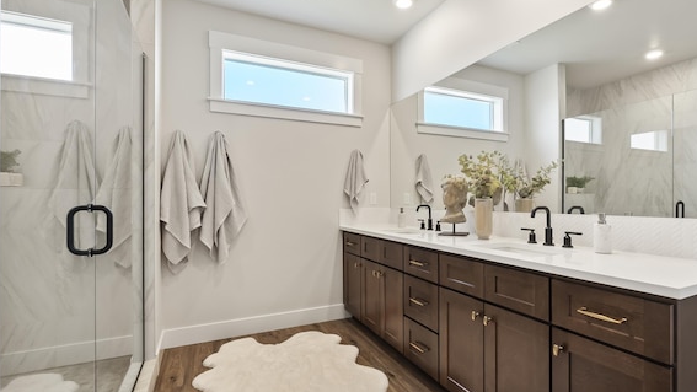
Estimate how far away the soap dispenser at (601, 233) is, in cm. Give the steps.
Opposite edges: (600, 213), (602, 254)
Actual size ≈ 18.8 cm
Apparent size = √((602 - 600)² + (254 - 213)²) = 41 px
Focal length ≈ 360 px
Depth = focal length × actual size / apparent size = 360 × 18.8 / 41 = 165.1 cm
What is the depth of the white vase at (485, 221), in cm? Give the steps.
Opposite edges: (483, 197), (483, 239)
Actual size ≈ 27.0 cm
Apparent size = 239 - 197 = 42 px
Depth = focal length × actual size / apparent size = 360 × 27.0 / 42 = 231.4 cm
